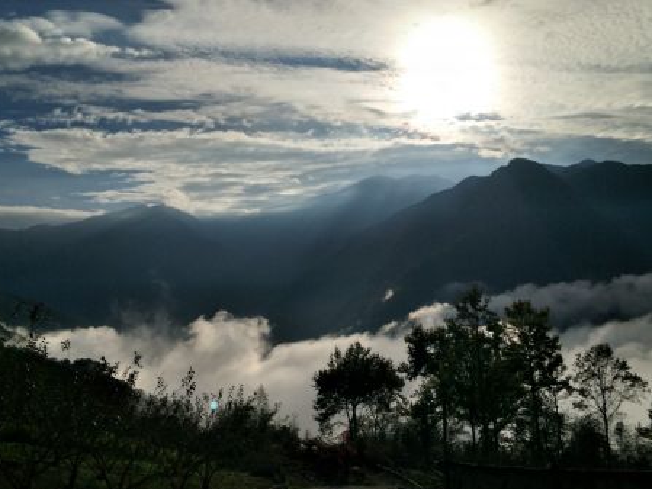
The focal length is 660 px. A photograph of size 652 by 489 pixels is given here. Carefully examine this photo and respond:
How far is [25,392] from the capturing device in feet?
59.1

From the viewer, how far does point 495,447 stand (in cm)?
5386

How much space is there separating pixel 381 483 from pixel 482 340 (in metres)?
20.5

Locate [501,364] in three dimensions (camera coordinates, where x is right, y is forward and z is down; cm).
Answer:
(1510, 5654, 1036)

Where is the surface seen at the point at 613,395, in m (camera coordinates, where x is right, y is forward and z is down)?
(29.67, 67.77, 15.58)

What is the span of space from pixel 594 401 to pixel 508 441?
41.3ft

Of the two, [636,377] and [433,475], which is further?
[636,377]

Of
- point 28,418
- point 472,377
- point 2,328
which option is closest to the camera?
point 28,418

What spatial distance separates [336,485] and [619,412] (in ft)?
135

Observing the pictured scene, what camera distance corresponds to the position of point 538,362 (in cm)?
6059

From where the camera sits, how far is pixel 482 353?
57520 mm

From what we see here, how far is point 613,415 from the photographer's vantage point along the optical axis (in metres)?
68.0

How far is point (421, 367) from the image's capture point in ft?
238

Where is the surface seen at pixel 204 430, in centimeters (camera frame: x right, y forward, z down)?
(-437, 2369, 666)

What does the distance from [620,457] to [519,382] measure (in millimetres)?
23843

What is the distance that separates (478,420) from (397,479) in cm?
1578

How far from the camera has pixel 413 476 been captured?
1757 inches

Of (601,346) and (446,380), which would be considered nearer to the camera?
(446,380)

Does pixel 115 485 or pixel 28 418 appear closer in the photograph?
pixel 28 418

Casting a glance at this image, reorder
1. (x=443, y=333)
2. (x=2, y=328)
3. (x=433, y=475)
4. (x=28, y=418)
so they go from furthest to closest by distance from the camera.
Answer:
(x=443, y=333) → (x=433, y=475) → (x=2, y=328) → (x=28, y=418)

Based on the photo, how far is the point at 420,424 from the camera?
229ft

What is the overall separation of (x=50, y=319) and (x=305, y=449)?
2943 centimetres

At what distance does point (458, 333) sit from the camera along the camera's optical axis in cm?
5966
